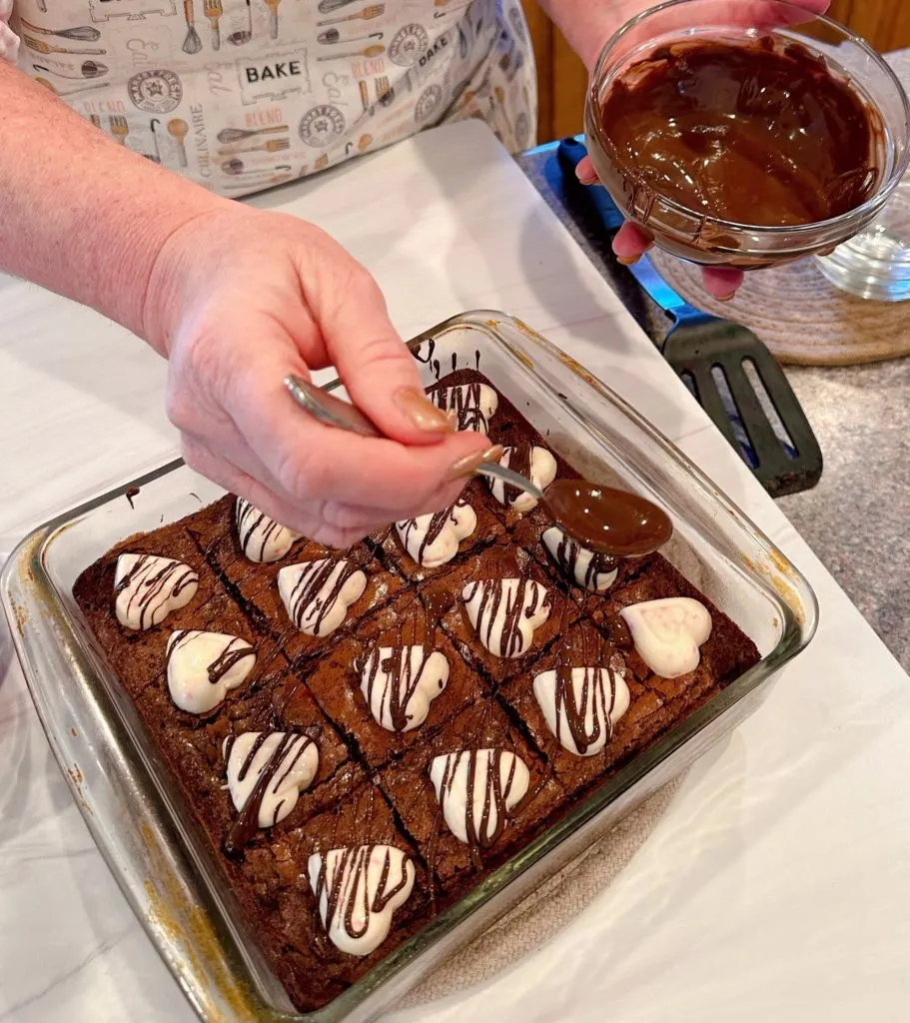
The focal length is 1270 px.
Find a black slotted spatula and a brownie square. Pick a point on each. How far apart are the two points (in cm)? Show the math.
Black slotted spatula: at (717, 364), depth ~ 55.3 cm
Brownie square: at (299, 900), depth ~ 41.8 cm
Difference in the image plane ~ 25.4 cm
Depth difference = 55.3 - 41.8 = 13.5 cm
Straight-line distance = sqrt(difference in the image plane**2 + depth difference**2) = sqrt(25.4**2 + 13.5**2) = 28.8 cm
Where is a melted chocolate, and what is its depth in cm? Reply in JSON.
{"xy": [741, 132], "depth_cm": 45.5}
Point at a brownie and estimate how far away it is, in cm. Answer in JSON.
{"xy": [401, 691], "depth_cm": 44.1}
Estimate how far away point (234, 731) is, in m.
0.45
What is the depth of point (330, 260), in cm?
37.7
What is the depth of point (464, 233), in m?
0.60
